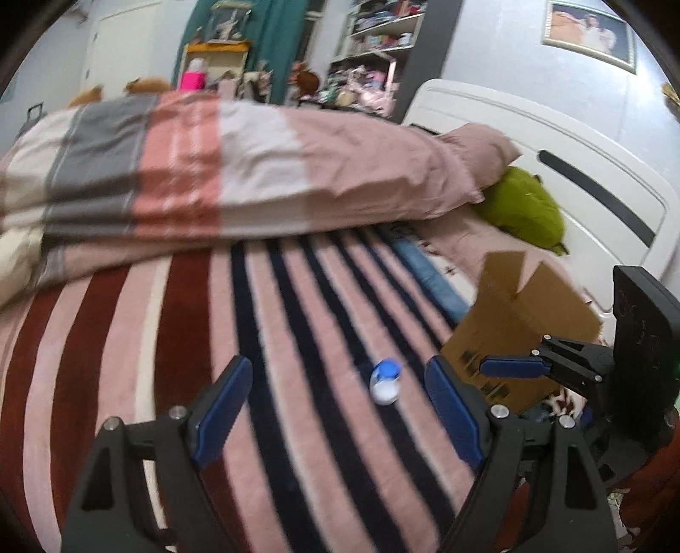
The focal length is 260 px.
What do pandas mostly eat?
Pandas mostly eat bamboo.
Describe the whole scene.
A bed with a white headboard is covered in striped bedding, with a thick quilt lying across it. A small blue and white object rests on the stripes near an open cardboard box, with black and blue gripper jaws in the foreground. Behind the bed are cluttered shelves, a teal curtain and a framed picture on the wall.
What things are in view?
A bed with striped bedding, a folded quilt, pillows, a cardboard box, a small blue and white object, black and blue grippers, shelves, a curtain and a framed picture.
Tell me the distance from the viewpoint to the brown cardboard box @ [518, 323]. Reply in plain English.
Maybe 22.3 cm.
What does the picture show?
It shows robot gripper jaws over a striped bed, with a small blue and white object and an open cardboard box on it.
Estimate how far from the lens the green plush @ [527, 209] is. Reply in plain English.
About 58.0 cm.
